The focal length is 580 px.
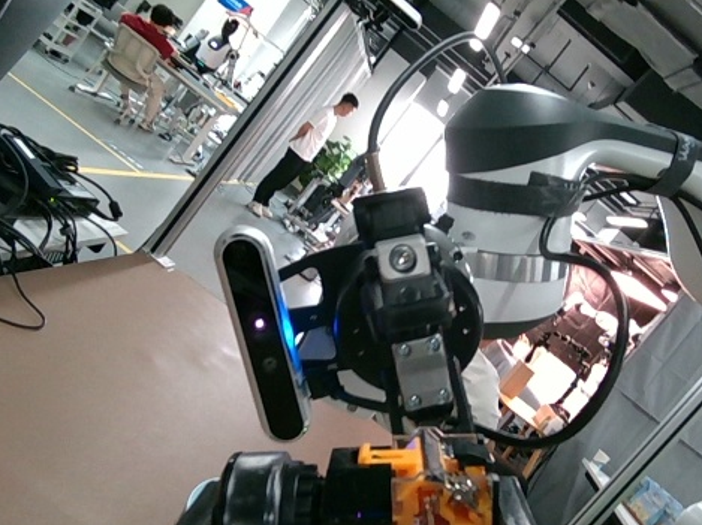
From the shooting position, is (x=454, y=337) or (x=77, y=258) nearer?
(x=454, y=337)

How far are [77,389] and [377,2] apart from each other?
0.921 meters

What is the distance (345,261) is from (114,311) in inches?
31.79

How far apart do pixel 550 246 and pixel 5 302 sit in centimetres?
74.4

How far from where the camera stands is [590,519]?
1.460 m

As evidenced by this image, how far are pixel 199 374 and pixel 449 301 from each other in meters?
0.822

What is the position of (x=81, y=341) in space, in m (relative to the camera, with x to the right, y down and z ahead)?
(-0.382, 0.114, 0.854)

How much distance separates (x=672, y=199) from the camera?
437 mm

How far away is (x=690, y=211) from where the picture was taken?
0.438 m

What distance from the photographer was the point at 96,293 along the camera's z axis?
100.9cm

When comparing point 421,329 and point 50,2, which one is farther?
point 50,2

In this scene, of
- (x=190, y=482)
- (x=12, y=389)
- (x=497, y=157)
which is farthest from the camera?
(x=190, y=482)

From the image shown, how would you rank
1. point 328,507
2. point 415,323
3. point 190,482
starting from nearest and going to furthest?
point 328,507 → point 415,323 → point 190,482

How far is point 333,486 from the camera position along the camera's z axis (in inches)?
5.31

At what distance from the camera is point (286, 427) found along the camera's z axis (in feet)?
0.860

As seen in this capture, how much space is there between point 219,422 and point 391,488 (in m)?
0.825

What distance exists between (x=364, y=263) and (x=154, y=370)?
0.731m

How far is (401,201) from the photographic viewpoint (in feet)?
0.919

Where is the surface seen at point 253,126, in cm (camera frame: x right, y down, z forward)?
(-20.5, -29.0, 127.2)

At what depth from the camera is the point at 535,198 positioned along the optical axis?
0.379m

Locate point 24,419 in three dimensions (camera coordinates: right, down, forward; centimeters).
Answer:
(-35.4, 17.2, 65.3)

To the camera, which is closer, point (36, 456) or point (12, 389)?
point (36, 456)

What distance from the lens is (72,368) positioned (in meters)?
0.788
